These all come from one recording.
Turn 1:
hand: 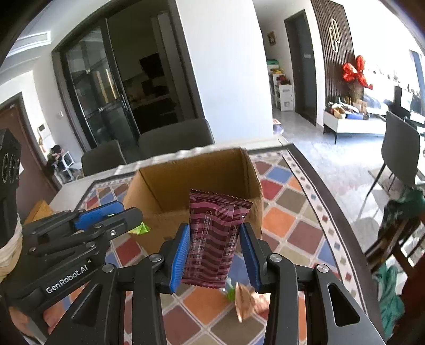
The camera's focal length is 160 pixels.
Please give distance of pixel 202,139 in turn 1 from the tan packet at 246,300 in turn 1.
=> approximately 0.64 m
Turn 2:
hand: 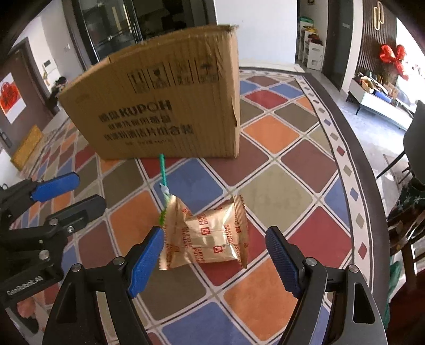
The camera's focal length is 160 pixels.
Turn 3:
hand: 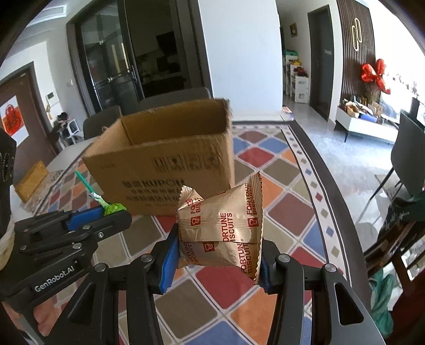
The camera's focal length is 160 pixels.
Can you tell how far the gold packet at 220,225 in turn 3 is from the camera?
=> approximately 0.08 m
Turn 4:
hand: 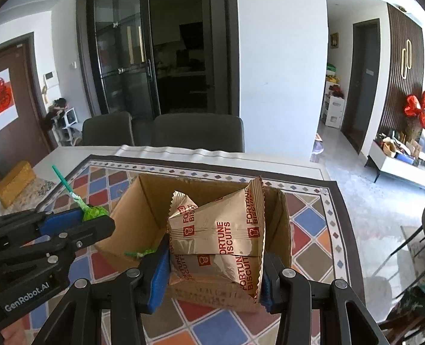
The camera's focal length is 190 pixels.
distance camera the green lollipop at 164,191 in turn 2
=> approximately 0.16 m
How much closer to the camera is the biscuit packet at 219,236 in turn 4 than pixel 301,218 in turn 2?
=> 0.07 m
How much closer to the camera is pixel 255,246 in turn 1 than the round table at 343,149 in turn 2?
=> 0.11 m
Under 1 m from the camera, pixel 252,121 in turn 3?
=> yes
